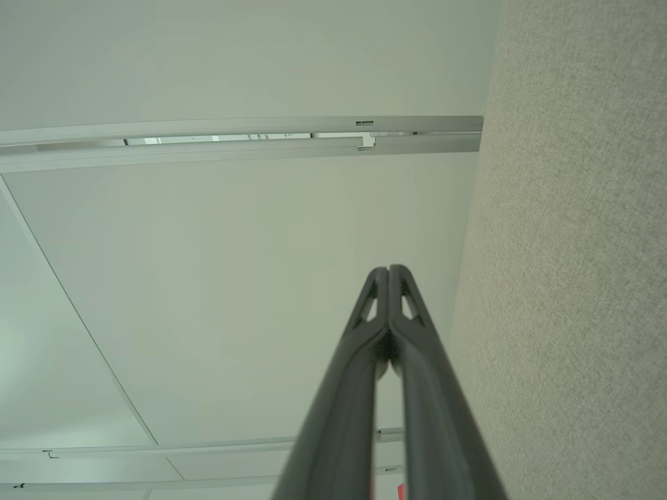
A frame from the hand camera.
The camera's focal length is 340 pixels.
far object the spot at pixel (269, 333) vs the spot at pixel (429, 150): spot at pixel (269, 333)
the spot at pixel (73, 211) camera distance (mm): 778
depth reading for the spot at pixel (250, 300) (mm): 860
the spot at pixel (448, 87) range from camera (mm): 606
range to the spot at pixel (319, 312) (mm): 866
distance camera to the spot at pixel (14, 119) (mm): 699
